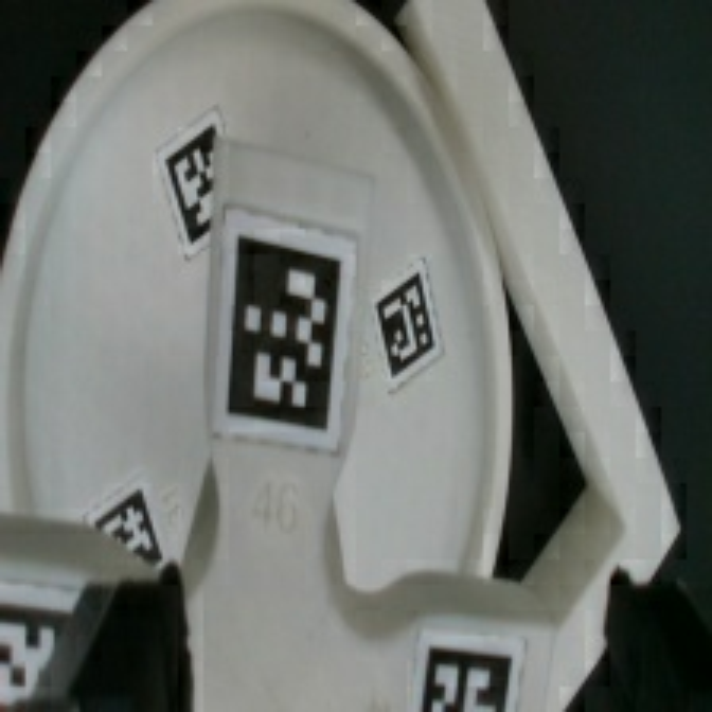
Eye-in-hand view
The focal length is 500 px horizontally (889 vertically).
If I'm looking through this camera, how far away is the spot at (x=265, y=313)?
Approximately 95 millimetres.
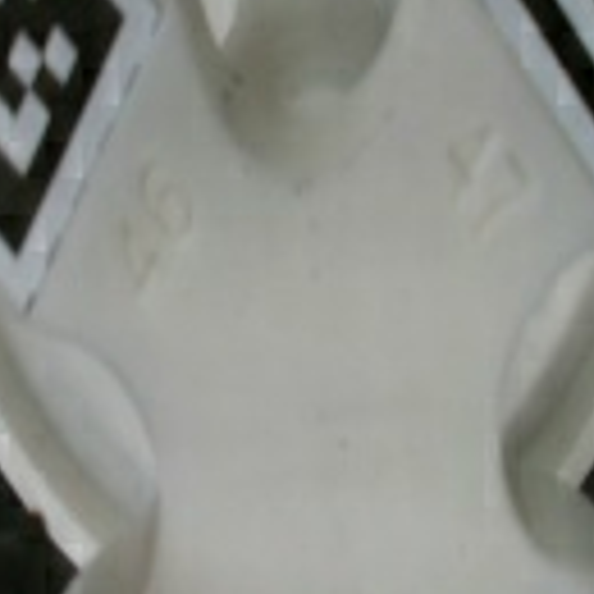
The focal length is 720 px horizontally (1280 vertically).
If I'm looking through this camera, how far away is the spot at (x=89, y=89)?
Approximately 76 millimetres.
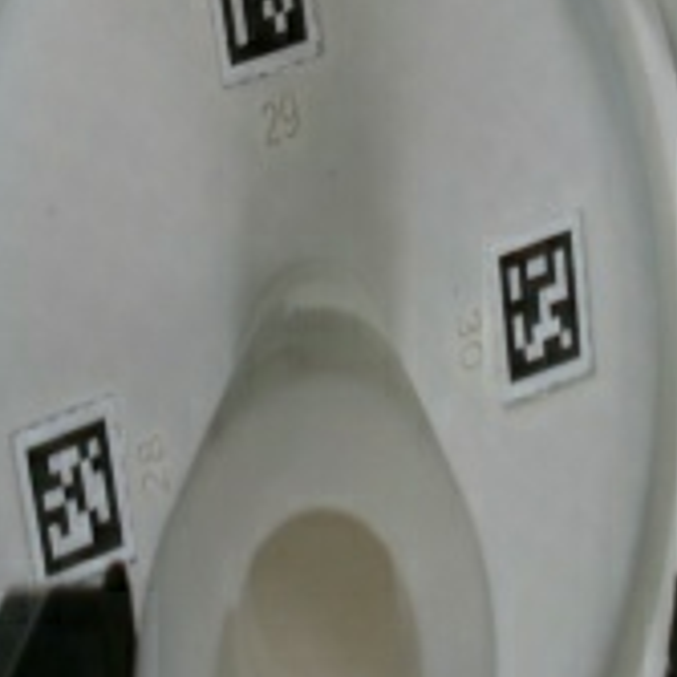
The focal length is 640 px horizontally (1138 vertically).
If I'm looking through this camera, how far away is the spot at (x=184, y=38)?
Approximately 158 millimetres.
